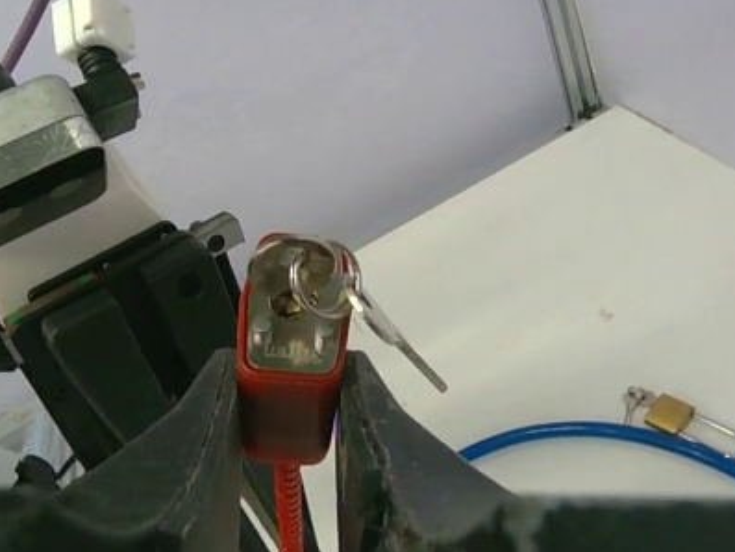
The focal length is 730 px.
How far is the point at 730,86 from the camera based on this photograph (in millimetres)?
705

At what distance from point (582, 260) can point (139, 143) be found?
506mm

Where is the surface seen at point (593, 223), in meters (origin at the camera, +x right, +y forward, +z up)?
(0.238, 0.797, 0.056)

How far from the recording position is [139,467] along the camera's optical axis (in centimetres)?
8.3

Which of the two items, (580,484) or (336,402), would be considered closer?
(336,402)

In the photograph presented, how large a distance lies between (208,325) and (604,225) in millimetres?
649

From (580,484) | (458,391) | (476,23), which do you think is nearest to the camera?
(580,484)

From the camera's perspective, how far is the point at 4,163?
172 millimetres

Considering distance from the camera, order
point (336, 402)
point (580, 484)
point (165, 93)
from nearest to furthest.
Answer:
point (336, 402) → point (580, 484) → point (165, 93)

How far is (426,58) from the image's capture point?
2.908 feet

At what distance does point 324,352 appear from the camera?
12.2 centimetres

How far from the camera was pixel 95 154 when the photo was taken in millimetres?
183

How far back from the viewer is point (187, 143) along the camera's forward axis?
0.84 meters

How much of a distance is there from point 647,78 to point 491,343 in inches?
14.13

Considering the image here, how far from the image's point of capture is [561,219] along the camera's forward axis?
0.82m

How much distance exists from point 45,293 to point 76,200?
0.102 ft

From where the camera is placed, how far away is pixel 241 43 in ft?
2.63

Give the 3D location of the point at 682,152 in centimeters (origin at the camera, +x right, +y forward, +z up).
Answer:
(34.2, 82.4, 13.5)

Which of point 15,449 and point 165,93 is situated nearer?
point 165,93

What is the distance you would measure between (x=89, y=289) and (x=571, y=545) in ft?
0.63

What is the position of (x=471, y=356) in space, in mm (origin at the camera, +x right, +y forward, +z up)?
(100, 725, -79)

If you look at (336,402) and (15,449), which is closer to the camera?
(336,402)

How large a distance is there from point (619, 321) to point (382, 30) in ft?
1.38
